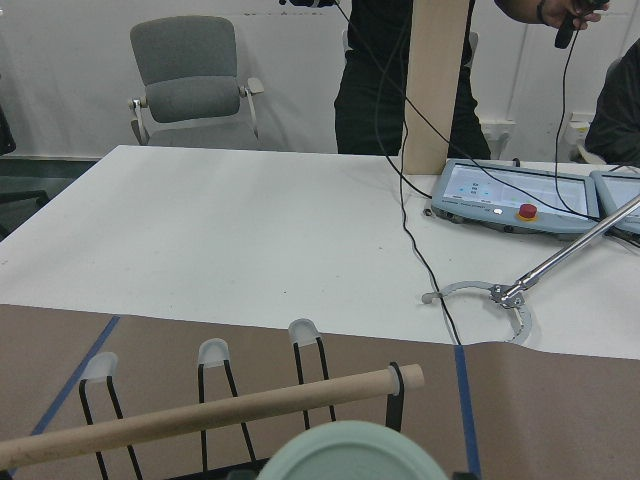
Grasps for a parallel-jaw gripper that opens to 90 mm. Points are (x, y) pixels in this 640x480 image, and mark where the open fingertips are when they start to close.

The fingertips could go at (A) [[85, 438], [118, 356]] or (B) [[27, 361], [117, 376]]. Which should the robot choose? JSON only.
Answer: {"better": "A", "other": "finger_hits_object"}

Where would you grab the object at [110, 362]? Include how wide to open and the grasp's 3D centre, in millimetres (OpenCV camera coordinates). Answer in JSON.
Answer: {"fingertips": [[58, 386], [152, 408]], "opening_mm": 74, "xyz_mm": [-147, 105, 317]}

